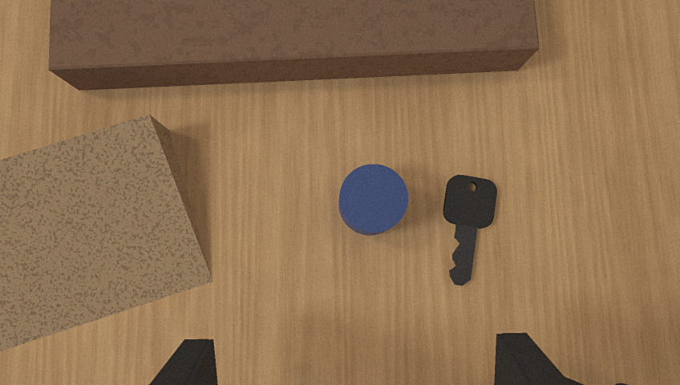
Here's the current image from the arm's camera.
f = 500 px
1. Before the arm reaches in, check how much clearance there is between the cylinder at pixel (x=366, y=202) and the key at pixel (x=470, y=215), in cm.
2
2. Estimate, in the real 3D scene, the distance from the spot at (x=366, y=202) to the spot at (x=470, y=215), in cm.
5
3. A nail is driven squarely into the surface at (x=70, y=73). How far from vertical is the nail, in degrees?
90
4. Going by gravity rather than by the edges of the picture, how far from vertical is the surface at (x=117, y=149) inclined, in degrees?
71
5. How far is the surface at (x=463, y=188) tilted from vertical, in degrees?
90
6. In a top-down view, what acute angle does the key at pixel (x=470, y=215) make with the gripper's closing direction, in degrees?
79
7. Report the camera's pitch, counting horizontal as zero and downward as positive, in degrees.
82
